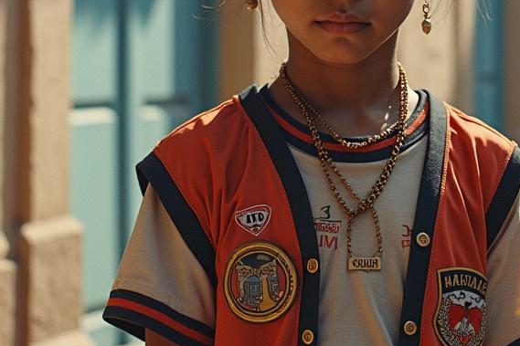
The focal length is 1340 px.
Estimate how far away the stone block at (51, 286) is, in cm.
367.0
